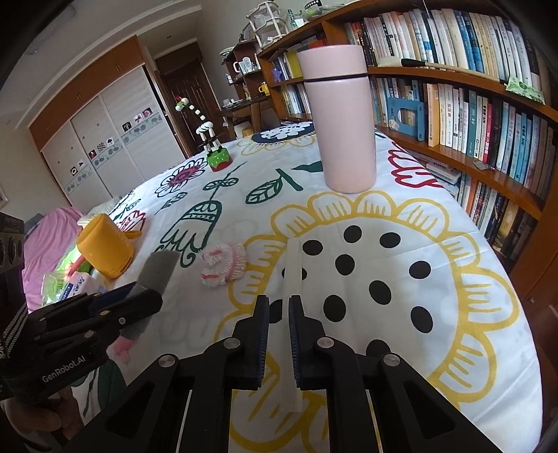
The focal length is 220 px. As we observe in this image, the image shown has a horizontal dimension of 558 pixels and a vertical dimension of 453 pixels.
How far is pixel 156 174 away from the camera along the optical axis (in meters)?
2.854

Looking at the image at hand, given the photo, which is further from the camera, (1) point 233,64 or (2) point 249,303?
(1) point 233,64

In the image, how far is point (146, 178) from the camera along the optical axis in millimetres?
2821

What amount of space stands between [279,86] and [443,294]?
1.543m

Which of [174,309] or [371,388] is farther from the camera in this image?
[174,309]

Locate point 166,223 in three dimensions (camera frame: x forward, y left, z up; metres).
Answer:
(0.301, 0.177, 0.035)

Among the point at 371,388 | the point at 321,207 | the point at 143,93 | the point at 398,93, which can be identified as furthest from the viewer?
the point at 143,93

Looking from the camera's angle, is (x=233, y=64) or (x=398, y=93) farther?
(x=233, y=64)

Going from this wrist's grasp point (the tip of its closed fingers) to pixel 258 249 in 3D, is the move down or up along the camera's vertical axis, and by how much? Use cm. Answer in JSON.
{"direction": "up", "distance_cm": 3.3}

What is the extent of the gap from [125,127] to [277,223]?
11.609 feet

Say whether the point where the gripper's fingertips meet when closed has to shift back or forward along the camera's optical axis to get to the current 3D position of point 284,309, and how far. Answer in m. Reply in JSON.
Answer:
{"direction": "forward", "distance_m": 0.024}

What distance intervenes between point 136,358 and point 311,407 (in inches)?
6.56

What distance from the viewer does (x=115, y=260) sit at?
9.29 inches

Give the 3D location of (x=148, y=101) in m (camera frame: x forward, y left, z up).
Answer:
(2.178, 1.954, 2.131)

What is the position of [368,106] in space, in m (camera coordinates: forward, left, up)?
(0.157, -0.082, 0.130)

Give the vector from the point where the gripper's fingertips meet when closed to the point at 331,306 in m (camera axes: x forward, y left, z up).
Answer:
(0.016, -0.035, -0.006)

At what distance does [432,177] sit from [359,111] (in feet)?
0.426

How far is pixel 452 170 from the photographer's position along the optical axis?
19.44 inches

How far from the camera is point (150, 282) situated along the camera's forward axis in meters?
0.151

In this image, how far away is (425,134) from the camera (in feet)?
1.656

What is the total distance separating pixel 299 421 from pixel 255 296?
102 millimetres

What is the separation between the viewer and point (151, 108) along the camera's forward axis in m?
2.277

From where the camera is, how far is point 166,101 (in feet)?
7.917

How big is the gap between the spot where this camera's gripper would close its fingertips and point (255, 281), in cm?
5.5

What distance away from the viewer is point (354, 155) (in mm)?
192

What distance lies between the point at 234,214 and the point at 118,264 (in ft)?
0.606

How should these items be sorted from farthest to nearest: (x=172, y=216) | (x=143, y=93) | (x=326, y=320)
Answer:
1. (x=143, y=93)
2. (x=172, y=216)
3. (x=326, y=320)
